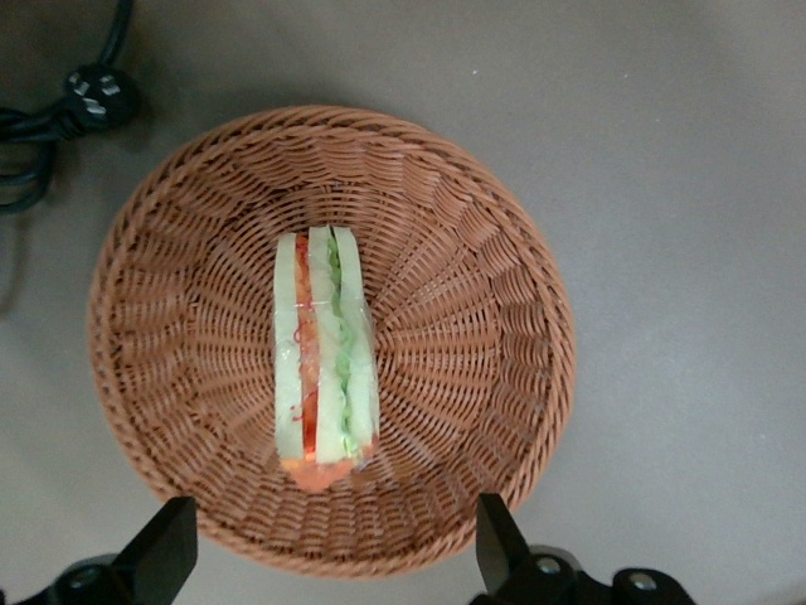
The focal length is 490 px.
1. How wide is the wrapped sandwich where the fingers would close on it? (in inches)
Looks like 2.0 inches.
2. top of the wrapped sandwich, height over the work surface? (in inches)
It reaches 4.0 inches.
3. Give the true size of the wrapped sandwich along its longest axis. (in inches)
Best guess, 5.6 inches.
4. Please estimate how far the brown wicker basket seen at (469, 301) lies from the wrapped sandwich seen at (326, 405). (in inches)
About 4.7 inches.
